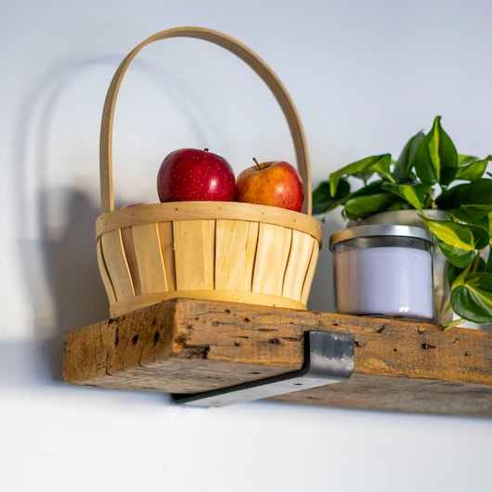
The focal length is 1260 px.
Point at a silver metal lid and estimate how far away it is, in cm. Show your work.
Location: (380, 232)
Opposite edges: (329, 237), (429, 231)
Size in the image = sqrt((429 - 329)^2 + (237 - 231)^2) = 100 px
Real size: about 10.3 cm
Depth = focal length * real size / size in the image = 1260 * 10.3 / 100 = 129.8 cm
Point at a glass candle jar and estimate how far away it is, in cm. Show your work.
Location: (384, 271)
Opposite edges: (329, 247), (432, 289)
Size in the image = sqrt((432 - 329)^2 + (289 - 247)^2) = 111 px
Real size: about 11.4 cm
Depth = focal length * real size / size in the image = 1260 * 11.4 / 111 = 129.4 cm
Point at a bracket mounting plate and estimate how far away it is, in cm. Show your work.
Location: (312, 374)
Opposite edges: (177, 403), (352, 351)
Size in the image = sqrt((352 - 177)^2 + (403 - 351)^2) = 183 px
Real size: about 17.0 cm
Depth = focal length * real size / size in the image = 1260 * 17.0 / 183 = 117.0 cm
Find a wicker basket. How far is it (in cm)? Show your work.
Location: (204, 227)
Opposite edges: (138, 46), (235, 301)
Size in the image = sqrt((235 - 138)^2 + (301 - 46)^2) = 273 px
Real size: about 25.7 cm
Depth = focal length * real size / size in the image = 1260 * 25.7 / 273 = 118.6 cm
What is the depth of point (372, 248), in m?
1.291
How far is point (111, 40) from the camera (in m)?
1.427
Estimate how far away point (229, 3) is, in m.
1.527
